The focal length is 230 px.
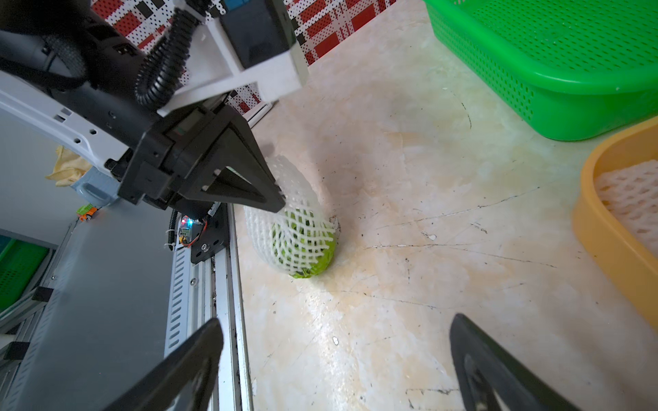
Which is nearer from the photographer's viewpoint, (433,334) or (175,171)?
(175,171)

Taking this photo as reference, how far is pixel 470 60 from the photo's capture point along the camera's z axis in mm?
322

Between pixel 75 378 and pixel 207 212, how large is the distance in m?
0.31

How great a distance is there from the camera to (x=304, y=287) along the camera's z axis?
0.28m

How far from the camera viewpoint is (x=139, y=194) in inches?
5.93

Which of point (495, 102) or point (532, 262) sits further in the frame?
point (495, 102)

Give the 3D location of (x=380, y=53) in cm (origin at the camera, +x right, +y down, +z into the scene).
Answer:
(9.7, -27.5, 45.8)

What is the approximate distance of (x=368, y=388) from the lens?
206mm

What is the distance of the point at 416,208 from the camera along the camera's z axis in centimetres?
27.0

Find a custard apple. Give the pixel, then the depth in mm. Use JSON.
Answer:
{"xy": [314, 268], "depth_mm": 260}

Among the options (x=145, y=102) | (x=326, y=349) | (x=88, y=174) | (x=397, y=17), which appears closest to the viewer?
(x=145, y=102)

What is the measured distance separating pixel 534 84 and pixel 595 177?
8.0cm

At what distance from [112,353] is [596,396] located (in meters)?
0.56

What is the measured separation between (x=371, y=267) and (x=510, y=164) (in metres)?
0.18

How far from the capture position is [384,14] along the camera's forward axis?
52.9 centimetres

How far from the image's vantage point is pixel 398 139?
33.2 centimetres

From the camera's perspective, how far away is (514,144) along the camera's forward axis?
0.850 feet

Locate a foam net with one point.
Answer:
(295,185)

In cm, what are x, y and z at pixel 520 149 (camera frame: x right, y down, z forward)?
(20.8, -5.4, 25.3)
